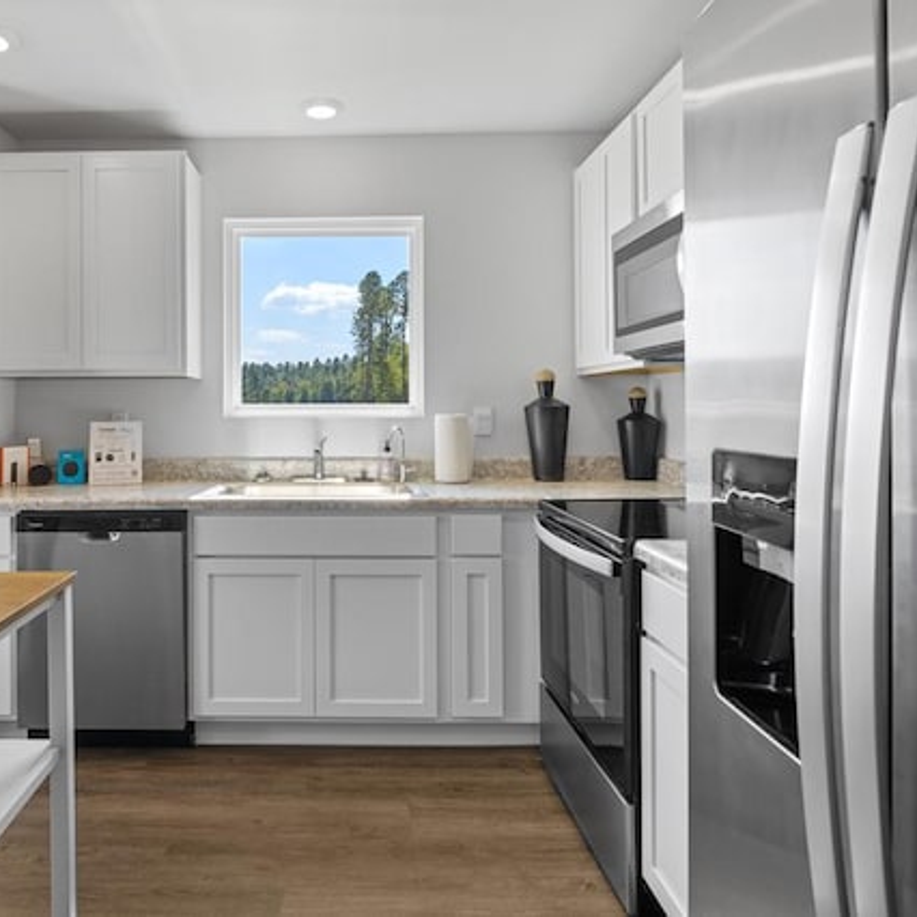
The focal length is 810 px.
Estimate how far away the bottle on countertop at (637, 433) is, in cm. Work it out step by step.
Opposite edges: (640, 386), (640, 481)
Physical span ≈ 39.6 cm
Apparent span = 481 − 386 = 95 px
Depth = focal length × physical span / apparent span = 810 × 39.6 / 95 = 337.6 cm
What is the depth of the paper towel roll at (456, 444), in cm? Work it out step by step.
Opposite edges: (453, 413), (453, 484)
Physical span ≈ 29.6 cm
Apparent span = 484 − 413 = 71 px
Depth = focal length × physical span / apparent span = 810 × 29.6 / 71 = 337.7 cm
